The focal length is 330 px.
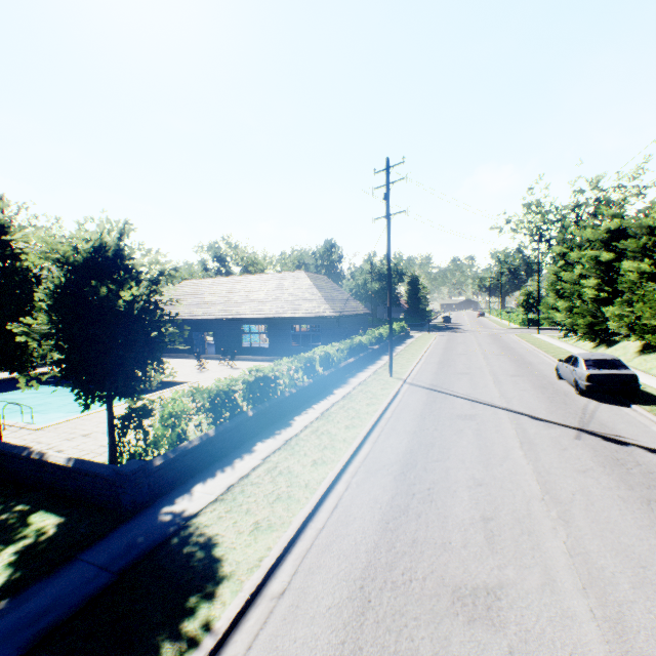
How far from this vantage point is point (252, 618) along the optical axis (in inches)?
174

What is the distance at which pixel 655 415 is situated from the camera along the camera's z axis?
1120cm

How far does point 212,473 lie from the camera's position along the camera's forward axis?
8188 millimetres

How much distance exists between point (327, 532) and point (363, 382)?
1148 cm

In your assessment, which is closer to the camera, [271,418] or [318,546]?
[318,546]

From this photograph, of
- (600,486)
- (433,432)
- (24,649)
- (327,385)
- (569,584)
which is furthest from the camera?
(327,385)

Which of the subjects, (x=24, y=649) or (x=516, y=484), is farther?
(x=516, y=484)

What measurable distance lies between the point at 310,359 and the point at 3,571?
11.8 m

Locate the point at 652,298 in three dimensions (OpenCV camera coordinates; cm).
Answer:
(1678, -151, 1697)

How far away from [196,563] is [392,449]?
227 inches

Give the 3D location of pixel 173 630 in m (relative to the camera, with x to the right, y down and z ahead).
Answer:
(-1.95, 3.83, 4.15)

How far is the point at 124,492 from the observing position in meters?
6.69

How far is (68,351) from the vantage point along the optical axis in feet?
26.9

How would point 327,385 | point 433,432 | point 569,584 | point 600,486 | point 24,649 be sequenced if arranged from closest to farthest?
point 24,649 → point 569,584 → point 600,486 → point 433,432 → point 327,385

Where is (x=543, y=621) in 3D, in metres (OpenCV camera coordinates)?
(2.78, 3.78, 4.23)

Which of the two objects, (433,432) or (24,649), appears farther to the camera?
(433,432)

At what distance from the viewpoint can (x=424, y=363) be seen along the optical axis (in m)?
23.2

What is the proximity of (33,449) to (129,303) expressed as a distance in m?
4.50

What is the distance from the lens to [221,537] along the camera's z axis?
5.83 metres

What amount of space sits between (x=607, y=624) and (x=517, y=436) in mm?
6370

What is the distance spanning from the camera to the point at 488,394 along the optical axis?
48.6 ft

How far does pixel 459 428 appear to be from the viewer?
10.8 m

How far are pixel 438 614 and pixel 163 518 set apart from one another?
5.14m
